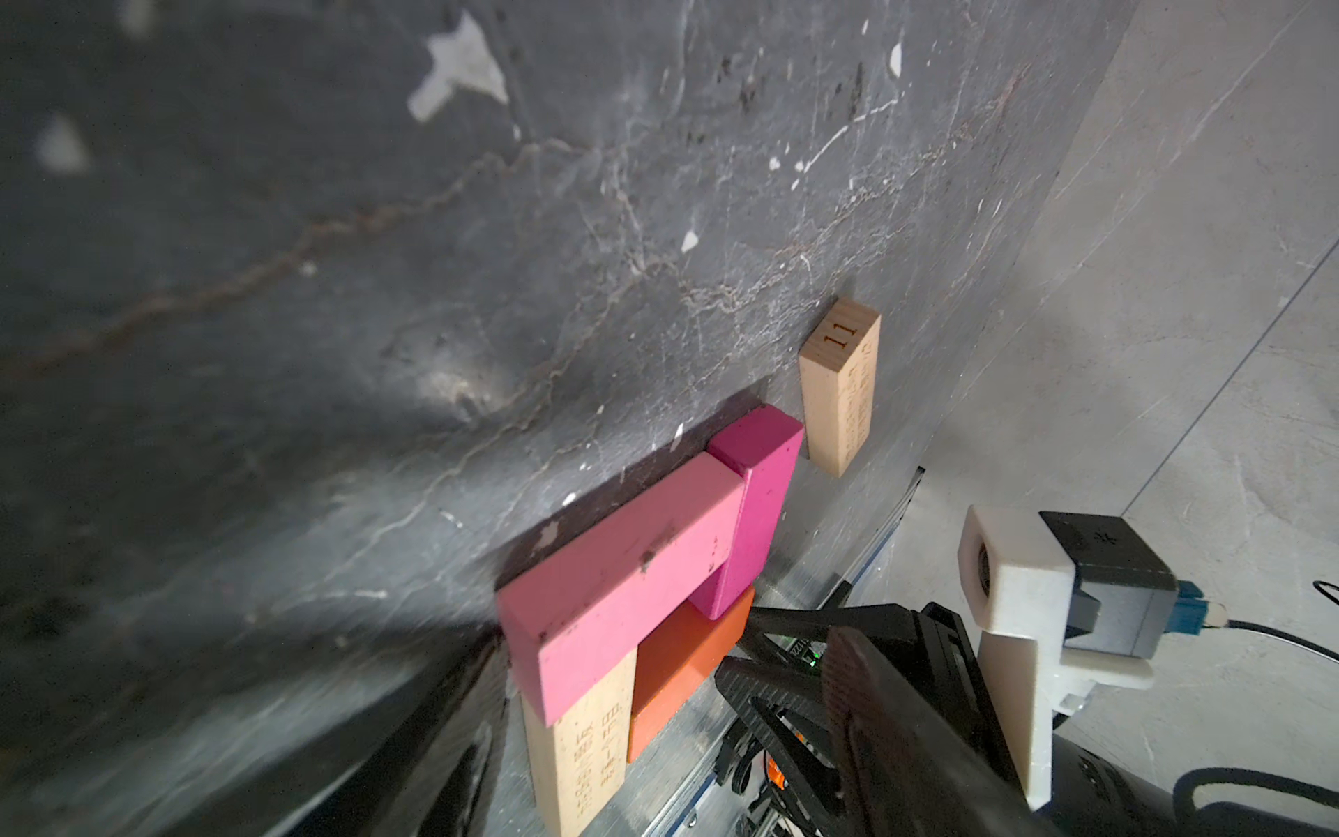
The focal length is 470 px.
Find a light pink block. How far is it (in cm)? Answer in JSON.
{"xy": [579, 612], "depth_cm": 8.6}
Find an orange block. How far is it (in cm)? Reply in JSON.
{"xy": [690, 643], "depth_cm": 14.4}
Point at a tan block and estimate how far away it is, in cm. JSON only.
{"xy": [839, 356], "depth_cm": 14.1}
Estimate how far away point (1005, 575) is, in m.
0.139
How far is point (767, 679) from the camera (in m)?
0.180
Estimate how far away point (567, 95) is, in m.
0.058
